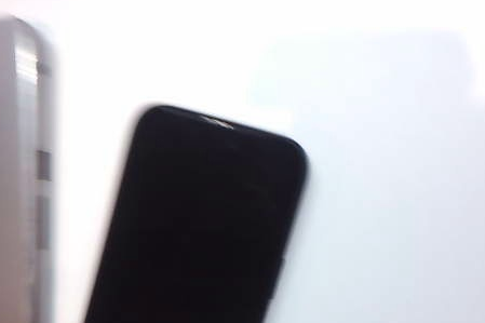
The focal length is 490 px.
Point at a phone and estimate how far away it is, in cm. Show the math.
Pixel: (210, 191)
Edges: (98, 273), (263, 318)
Apparent span = sqrt((263 - 98)^2 + (318 - 273)^2) = 171 px
Physical span: about 8.0 cm
Distance from the camera = focal length * physical span / apparent span = 490 * 8.0 / 171 = 22.9 cm
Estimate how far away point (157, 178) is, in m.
0.221
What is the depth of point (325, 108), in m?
0.206
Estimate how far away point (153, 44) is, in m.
0.229
